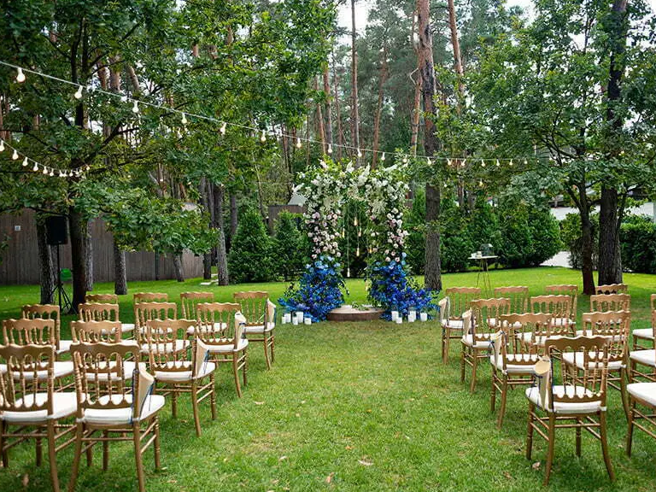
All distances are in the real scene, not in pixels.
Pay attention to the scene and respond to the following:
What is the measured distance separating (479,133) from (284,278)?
8898 mm

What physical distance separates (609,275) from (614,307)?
17.5ft

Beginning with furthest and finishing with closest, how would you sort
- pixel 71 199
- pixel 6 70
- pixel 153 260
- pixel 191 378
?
pixel 153 260 > pixel 71 199 > pixel 6 70 > pixel 191 378

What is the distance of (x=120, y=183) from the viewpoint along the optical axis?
10088 millimetres

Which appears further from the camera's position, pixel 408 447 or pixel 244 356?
pixel 244 356

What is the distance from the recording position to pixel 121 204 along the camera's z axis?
8781 mm

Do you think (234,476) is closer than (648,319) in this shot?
Yes

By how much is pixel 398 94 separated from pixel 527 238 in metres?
11.7

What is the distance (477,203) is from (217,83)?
7.39 meters

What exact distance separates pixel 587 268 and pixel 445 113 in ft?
15.3

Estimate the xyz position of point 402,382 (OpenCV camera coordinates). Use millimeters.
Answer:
(852, 1548, 5836)

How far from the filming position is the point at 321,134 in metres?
24.7

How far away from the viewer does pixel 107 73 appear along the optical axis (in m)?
15.7

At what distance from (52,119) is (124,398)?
7.01 m

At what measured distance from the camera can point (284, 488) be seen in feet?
11.4

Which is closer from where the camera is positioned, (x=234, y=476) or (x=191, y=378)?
(x=234, y=476)

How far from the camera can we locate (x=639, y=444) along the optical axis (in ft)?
13.1

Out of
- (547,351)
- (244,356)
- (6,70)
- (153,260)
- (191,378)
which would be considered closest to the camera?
(547,351)

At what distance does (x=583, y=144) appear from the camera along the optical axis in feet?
33.2

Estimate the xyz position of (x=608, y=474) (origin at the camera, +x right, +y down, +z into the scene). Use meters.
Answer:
(1.95, 1.59, 3.52)

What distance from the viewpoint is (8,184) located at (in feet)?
31.4

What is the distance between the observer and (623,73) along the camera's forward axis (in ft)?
33.8

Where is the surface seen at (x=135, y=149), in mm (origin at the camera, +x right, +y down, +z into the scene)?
(-4070, -2035, 11048)
